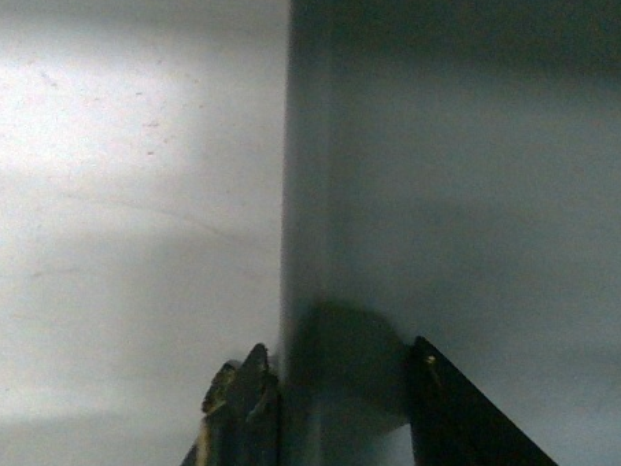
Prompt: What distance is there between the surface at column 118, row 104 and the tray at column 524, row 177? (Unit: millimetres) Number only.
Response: 78

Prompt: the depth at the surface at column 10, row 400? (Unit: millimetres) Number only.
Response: 91

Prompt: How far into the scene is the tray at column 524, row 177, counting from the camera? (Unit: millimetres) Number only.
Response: 109

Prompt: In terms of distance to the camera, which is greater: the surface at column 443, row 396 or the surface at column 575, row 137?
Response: surface at column 575, row 137

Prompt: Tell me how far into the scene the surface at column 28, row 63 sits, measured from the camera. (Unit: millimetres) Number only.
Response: 99

